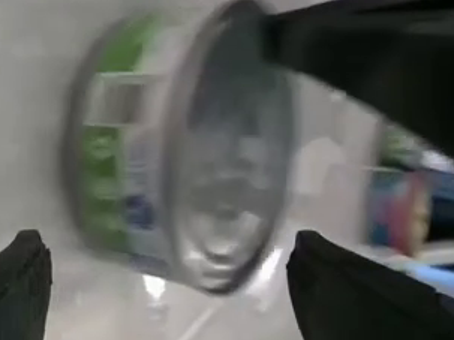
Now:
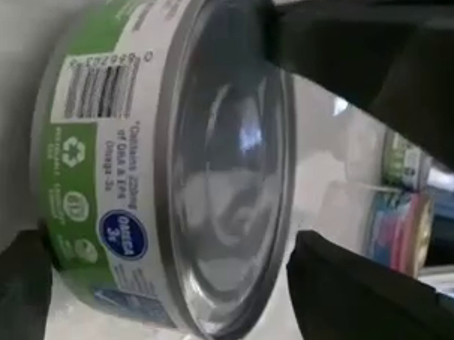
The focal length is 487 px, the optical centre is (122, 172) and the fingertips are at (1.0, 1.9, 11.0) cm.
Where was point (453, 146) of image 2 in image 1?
[435, 134]
